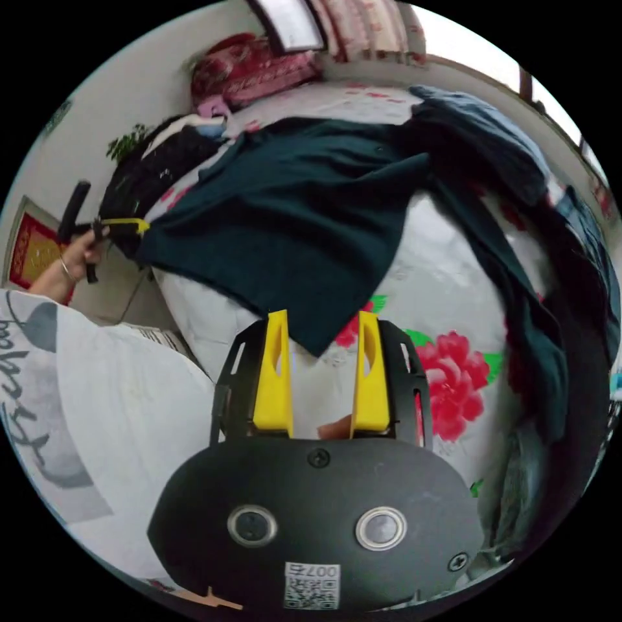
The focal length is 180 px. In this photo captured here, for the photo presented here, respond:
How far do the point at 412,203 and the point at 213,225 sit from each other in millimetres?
353

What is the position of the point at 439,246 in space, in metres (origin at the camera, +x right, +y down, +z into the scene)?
(0.182, -0.101, 0.212)

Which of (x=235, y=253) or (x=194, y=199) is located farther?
(x=194, y=199)

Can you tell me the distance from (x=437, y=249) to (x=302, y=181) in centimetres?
24.9

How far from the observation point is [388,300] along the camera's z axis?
208mm

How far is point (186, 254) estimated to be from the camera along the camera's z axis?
287 millimetres

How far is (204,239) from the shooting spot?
0.28 meters

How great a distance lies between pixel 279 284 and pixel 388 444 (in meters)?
0.22

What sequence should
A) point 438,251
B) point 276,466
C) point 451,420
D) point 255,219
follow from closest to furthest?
point 276,466 < point 451,420 < point 438,251 < point 255,219

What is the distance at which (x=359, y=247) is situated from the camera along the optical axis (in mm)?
226

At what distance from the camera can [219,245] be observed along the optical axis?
10.75 inches

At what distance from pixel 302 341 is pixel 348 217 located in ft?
0.62

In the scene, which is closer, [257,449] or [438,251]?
[257,449]

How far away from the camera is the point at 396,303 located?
205mm

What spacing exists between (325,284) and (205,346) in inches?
7.47

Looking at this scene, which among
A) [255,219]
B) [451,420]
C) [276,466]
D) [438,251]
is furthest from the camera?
[255,219]

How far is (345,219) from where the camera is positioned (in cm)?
24.1

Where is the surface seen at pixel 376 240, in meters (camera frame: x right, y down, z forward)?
(0.087, -0.104, 0.226)

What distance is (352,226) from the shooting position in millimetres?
236

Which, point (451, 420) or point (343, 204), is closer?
point (451, 420)

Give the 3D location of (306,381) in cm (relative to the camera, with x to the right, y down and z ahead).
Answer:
(-0.7, 7.2, 19.8)

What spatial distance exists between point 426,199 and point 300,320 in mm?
292

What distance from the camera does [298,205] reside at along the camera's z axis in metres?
0.26
